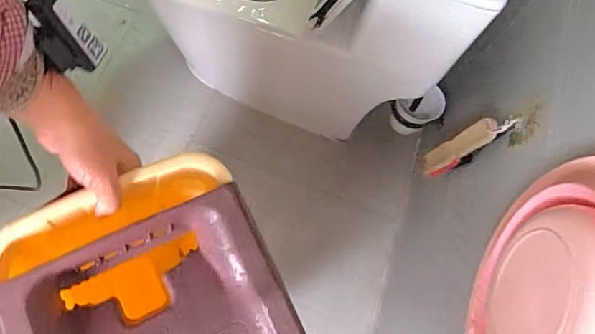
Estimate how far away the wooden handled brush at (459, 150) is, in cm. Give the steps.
Opposite edges: (422, 172), (497, 124)
True size across the view ~ 15.5 cm
Apparent size = sqrt((497 - 422)**2 + (172 - 124)**2) = 89 px
Focal length ~ 480 px
Depth = focal length * true size / apparent size = 480 * 15.5 / 89 = 83.6 cm
